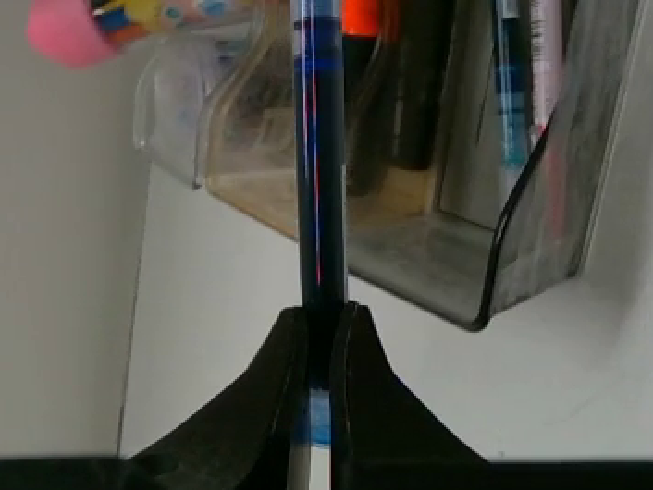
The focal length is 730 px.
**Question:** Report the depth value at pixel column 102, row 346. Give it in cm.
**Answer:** around 60.0 centimetres

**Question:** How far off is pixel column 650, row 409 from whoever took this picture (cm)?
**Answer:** around 24.4 centimetres

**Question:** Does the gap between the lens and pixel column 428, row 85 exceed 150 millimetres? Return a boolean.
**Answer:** true

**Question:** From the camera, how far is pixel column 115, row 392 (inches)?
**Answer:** around 25.0 inches

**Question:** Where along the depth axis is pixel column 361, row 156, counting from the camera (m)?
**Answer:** around 0.304 metres

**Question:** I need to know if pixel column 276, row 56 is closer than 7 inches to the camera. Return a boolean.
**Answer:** false

